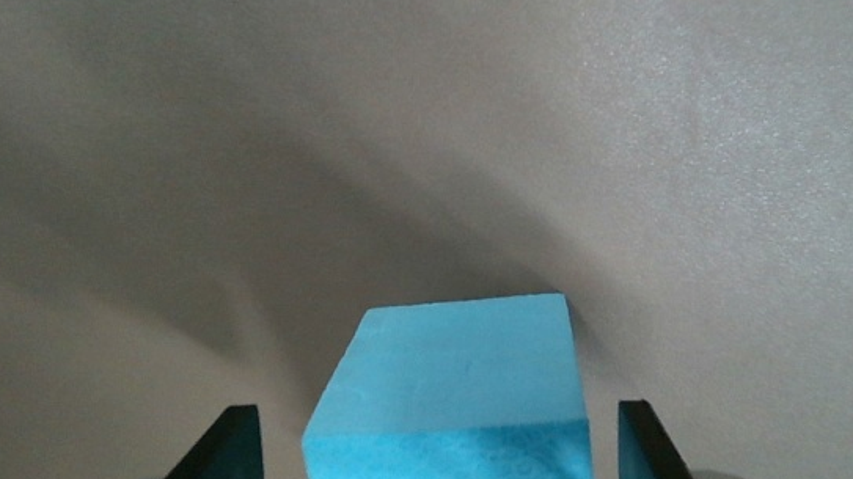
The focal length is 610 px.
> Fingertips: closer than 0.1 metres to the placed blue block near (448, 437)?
yes
